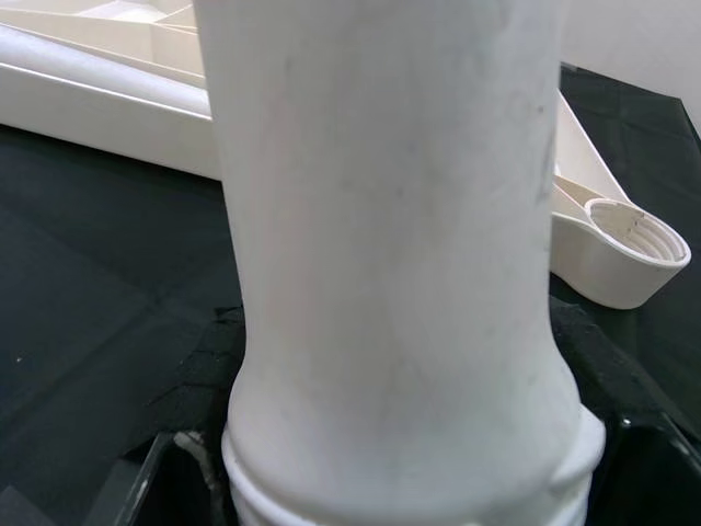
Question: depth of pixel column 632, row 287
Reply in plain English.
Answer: Roughly 0.227 metres.

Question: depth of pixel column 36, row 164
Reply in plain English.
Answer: Roughly 0.233 metres.

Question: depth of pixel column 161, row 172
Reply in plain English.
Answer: Roughly 0.249 metres.

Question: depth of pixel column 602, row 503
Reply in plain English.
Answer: Roughly 0.063 metres.

